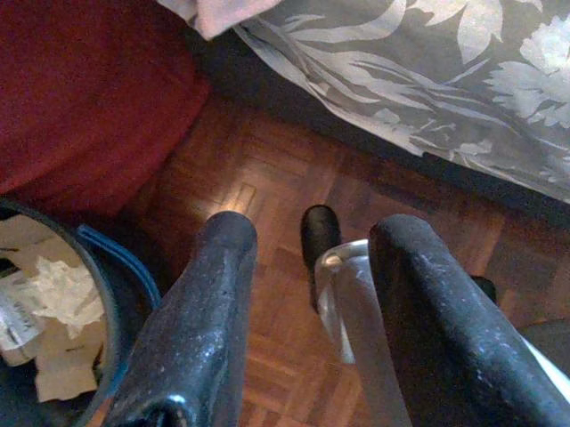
Query: Estimate the distance from the camera to the trash bin at pixel [115, 303].
A) 237 mm
B) 380 mm
C) 609 mm
Result: B
Query: Estimate the distance from the camera to the surface at [179, 289].
A) 66 mm
B) 131 mm
C) 505 mm
D) 257 mm
Result: A
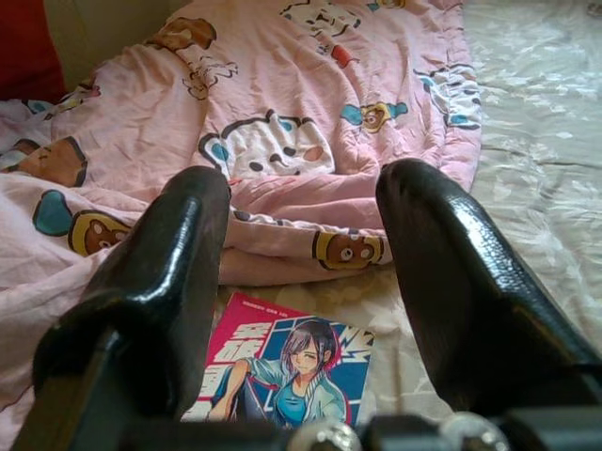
Query: Estimate the distance from the camera to the comic book at pixel [283, 377].
A) 93 mm
B) 178 mm
C) 340 mm
Result: C
Query: Estimate the distance from the camera to the surface at [311, 315].
A) 391 mm
B) 235 mm
Result: A
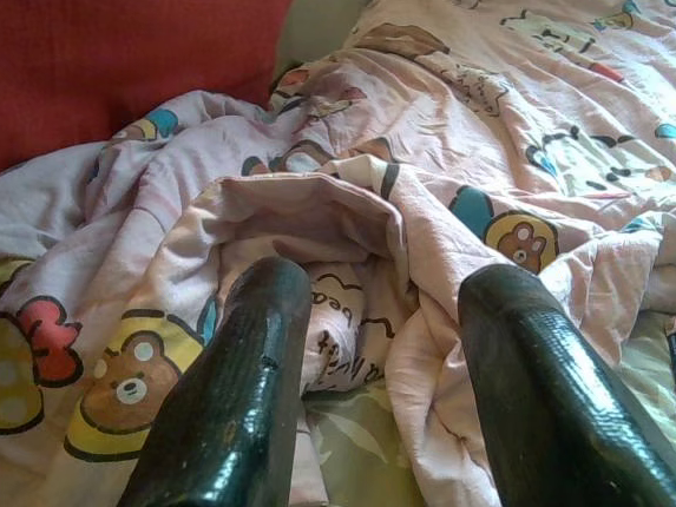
Query: Estimate the distance from the camera to the blanket at pixel [360, 216].
A) 165 mm
B) 349 mm
C) 78 mm
Result: B
Query: Estimate the distance from the camera to the surface at [170, 20].
A) 210 mm
B) 468 mm
C) 314 mm
D) 698 mm
Result: B
